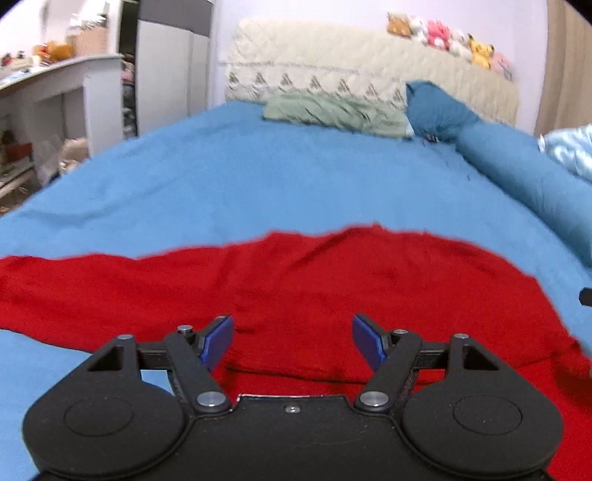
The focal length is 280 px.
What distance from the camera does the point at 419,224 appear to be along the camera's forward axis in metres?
0.400

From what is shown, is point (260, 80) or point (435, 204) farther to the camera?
point (260, 80)

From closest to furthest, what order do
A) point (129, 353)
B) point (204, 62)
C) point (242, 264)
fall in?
point (129, 353)
point (242, 264)
point (204, 62)

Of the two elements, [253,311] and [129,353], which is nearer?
[129,353]

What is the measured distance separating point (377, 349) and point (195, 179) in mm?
440

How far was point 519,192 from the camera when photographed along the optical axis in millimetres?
575

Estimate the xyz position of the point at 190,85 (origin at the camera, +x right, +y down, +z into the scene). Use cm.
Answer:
(-59.6, -101.9, 131.9)

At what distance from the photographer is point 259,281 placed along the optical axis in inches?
10.15

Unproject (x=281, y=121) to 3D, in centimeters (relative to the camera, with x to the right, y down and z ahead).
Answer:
(-4.2, -56.2, 103.7)

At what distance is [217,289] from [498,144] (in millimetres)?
1005

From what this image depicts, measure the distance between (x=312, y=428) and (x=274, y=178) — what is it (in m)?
0.471

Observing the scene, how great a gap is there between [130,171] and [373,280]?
49.0 cm

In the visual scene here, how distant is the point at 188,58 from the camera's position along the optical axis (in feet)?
3.879

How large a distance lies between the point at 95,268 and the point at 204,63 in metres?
1.682

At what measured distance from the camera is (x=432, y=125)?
1165mm

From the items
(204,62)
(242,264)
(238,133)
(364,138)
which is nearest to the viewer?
(242,264)

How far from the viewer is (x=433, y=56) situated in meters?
1.108

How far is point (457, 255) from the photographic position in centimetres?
32.8

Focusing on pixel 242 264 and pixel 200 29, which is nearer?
pixel 242 264

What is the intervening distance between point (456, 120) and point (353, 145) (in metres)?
0.811

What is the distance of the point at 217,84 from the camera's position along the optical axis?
1458 millimetres

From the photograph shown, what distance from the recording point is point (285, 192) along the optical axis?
1.438 ft

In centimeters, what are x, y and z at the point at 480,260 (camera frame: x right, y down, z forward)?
(26.1, 0.4, 31.5)
